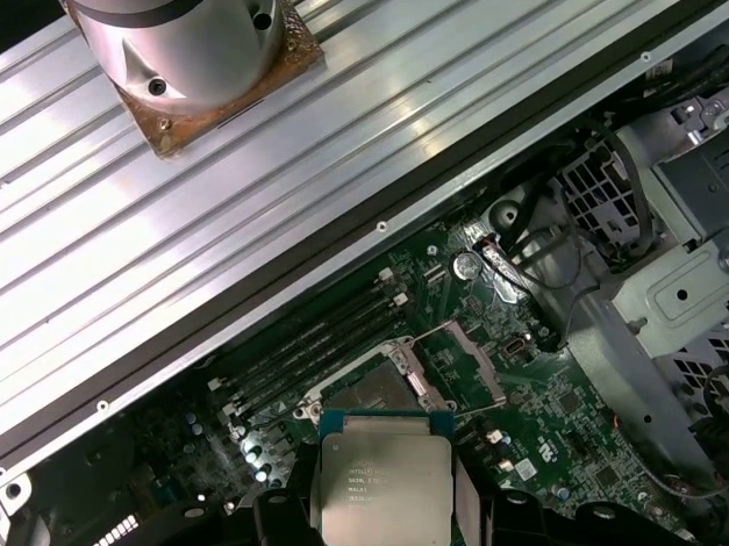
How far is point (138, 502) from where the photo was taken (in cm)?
29.8

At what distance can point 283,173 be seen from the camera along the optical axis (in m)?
0.368

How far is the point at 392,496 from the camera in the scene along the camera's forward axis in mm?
144

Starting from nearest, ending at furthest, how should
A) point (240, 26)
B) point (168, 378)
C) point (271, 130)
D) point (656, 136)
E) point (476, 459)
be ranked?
point (476, 459) < point (168, 378) < point (656, 136) < point (240, 26) < point (271, 130)

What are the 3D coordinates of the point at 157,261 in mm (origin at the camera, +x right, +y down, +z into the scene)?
(-164, -9, 362)

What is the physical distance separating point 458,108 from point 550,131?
0.180 meters

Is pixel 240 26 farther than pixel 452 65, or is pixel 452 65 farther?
pixel 452 65

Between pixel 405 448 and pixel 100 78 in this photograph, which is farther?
pixel 100 78

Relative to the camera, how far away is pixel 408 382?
1.076 feet

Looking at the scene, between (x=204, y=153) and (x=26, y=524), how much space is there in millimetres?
272

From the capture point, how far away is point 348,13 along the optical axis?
1.257 ft

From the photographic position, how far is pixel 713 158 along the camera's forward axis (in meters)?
0.263

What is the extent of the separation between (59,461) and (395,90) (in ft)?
1.097

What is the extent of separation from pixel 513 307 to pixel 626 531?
0.252m

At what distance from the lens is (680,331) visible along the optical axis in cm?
25.4

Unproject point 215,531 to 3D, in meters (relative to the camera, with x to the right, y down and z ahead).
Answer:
(-0.032, 0.056, 0.097)

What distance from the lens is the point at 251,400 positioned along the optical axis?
13.01 inches

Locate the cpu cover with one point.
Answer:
(480,361)
